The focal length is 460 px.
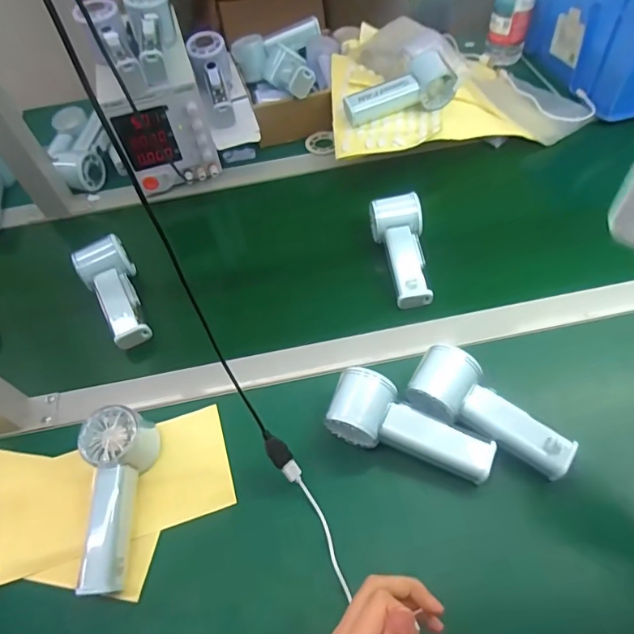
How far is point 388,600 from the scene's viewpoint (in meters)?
0.283

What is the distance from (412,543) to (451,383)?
0.562ft

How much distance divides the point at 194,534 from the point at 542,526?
345 millimetres

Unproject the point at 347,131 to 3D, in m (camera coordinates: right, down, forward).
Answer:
(0.043, -0.265, 0.653)

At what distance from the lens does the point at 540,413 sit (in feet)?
1.768

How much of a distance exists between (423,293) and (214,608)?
0.373 m

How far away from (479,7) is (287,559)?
96.6 centimetres

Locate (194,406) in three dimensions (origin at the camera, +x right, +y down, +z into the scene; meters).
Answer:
(-0.132, 0.096, 0.490)

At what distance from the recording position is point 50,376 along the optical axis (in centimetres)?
91.6

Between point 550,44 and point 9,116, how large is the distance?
2.798 ft

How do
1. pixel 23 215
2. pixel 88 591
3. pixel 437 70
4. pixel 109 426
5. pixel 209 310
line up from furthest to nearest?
pixel 209 310 → pixel 23 215 → pixel 437 70 → pixel 109 426 → pixel 88 591

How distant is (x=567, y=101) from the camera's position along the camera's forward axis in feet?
2.451

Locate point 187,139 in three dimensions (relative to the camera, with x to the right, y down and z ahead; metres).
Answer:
(-0.181, -0.248, 0.638)

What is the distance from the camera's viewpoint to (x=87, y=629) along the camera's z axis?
37.6 cm

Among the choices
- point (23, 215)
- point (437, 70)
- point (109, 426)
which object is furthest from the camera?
point (23, 215)

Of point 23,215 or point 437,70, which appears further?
point 23,215

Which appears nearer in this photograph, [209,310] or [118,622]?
[118,622]

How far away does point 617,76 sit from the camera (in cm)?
67.2

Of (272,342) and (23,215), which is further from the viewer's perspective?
(272,342)

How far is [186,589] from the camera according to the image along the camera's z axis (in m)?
0.397

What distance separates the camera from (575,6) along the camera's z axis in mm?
725

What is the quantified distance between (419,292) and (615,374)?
8.75 inches

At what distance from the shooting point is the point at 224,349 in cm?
89.1
